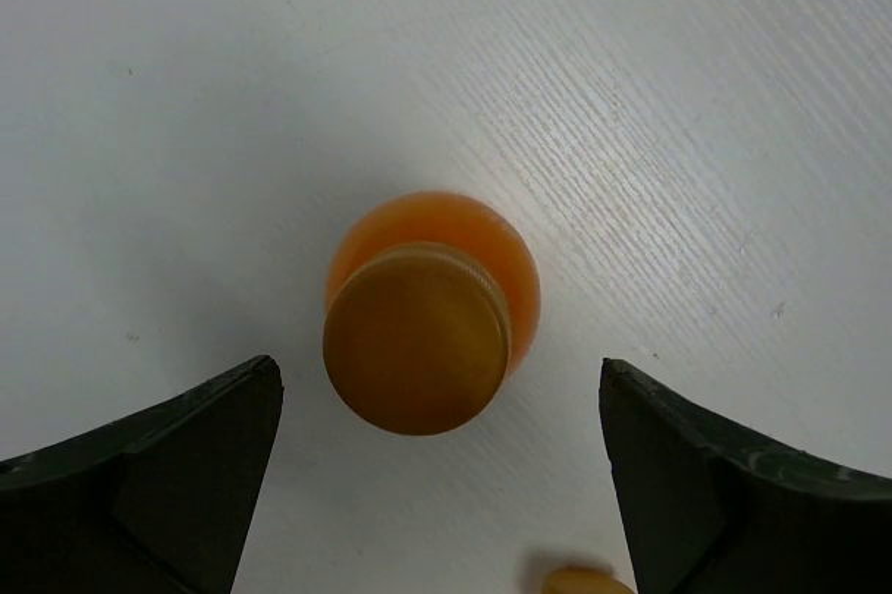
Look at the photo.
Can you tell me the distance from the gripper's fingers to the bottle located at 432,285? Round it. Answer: Approximately 0.04 m.
